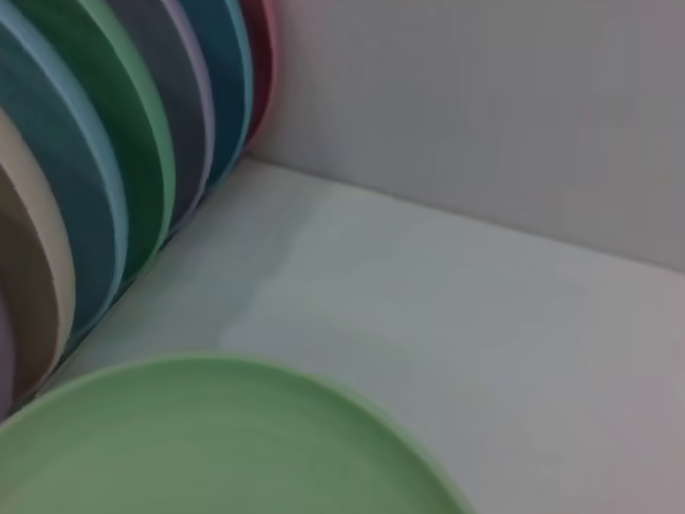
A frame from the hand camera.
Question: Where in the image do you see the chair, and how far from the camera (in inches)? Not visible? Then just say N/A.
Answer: N/A

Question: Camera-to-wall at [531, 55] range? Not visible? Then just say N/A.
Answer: 15.8 inches.

